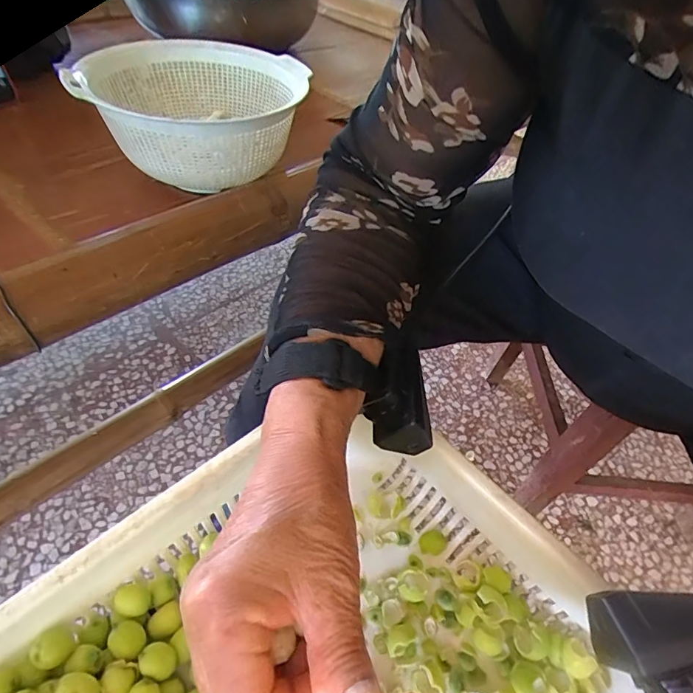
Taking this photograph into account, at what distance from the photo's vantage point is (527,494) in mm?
629

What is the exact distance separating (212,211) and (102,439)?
0.271 metres

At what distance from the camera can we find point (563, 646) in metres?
0.257

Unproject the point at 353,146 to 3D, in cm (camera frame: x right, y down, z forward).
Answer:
(0.5, -12.8, 28.2)

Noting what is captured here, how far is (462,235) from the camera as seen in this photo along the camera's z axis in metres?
0.379

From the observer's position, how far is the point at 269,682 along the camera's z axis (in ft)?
0.532

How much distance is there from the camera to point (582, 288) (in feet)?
0.784

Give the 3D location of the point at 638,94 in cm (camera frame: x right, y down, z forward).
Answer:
(11.2, -9.6, 16.9)

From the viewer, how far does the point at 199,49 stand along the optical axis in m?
0.449

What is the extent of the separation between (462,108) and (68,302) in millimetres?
295

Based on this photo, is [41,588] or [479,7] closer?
[479,7]

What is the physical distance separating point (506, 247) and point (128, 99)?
395mm

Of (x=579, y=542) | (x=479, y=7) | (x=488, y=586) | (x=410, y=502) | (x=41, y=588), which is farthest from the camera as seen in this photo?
(x=579, y=542)

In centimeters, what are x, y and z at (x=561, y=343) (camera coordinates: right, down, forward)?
(20.7, -0.3, 42.4)

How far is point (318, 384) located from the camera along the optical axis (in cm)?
23.0

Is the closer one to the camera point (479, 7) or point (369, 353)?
point (479, 7)

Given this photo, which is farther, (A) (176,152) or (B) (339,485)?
(A) (176,152)

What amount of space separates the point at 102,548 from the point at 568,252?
29.0 cm

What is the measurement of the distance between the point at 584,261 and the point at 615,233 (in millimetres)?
23

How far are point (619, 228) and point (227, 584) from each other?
9.02 inches

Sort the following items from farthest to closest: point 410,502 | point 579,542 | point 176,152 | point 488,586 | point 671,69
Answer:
1. point 579,542
2. point 176,152
3. point 410,502
4. point 488,586
5. point 671,69

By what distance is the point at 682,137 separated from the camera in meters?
0.170
